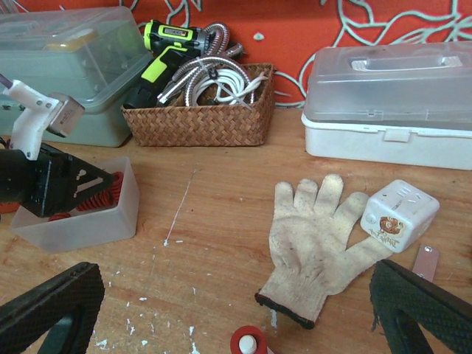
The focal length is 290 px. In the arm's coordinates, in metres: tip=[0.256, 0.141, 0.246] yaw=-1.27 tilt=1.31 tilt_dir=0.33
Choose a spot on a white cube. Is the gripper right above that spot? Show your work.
White cube: pixel (400, 214)
Spot straight below the gripper: below the image
Error right in the image ≈ 0.158 m
Error up in the image ≈ 0.153 m
Image right, in the arm's axes = (cos(yaw), sin(yaw)) = (cos(-1.27), sin(-1.27)) = (0.296, -0.955)
Image up, in the arm's axes = (-sin(yaw), cos(yaw)) = (0.955, 0.296)
Move = error right × image right + error up × image up = 0.158 × (0.296, -0.955) + 0.153 × (0.955, 0.296) = (0.193, -0.106) m
Target = tip + move = (0.256, 0.141) + (0.193, -0.106) = (0.449, 0.035) m
Distance to move = √(0.193² + (-0.106)²) = 0.220 m
Lined up (within 0.02 m)? 0.220 ≥ 0.02, so no
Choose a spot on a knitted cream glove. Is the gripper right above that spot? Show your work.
Knitted cream glove: pixel (317, 244)
Spot straight below the gripper: below the image
Error right in the image ≈ 0.074 m
Error up in the image ≈ 0.159 m
Image right, in the arm's axes = (cos(yaw), sin(yaw)) = (cos(-1.27), sin(-1.27)) = (0.296, -0.955)
Image up, in the arm's axes = (-sin(yaw), cos(yaw)) = (0.955, 0.296)
Move = error right × image right + error up × image up = 0.074 × (0.296, -0.955) + 0.159 × (0.955, 0.296) = (0.174, -0.024) m
Target = tip + move = (0.256, 0.141) + (0.174, -0.024) = (0.430, 0.117) m
Distance to move = √(0.174² + (-0.024)²) = 0.176 m
Lined up (within 0.02 m)? 0.176 ≥ 0.02, so no
